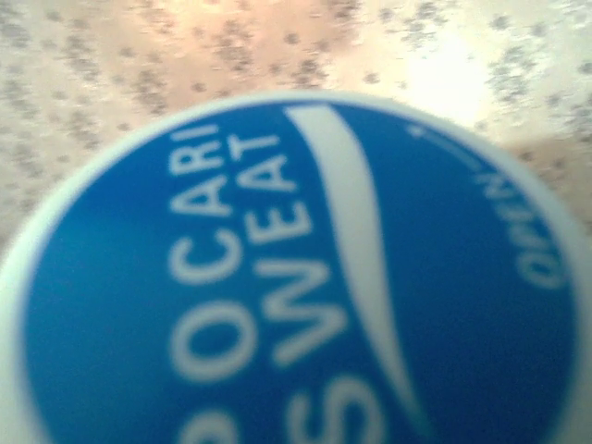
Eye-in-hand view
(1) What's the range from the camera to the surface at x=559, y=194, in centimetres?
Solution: 37.1 centimetres
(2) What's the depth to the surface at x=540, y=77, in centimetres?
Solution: 32.4 centimetres
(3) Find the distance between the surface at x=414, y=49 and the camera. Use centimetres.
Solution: 33.4 centimetres
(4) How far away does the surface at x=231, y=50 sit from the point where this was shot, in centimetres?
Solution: 36.9 centimetres
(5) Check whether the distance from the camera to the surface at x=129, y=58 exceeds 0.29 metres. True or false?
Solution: True
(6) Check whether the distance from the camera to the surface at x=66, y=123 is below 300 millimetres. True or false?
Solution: False
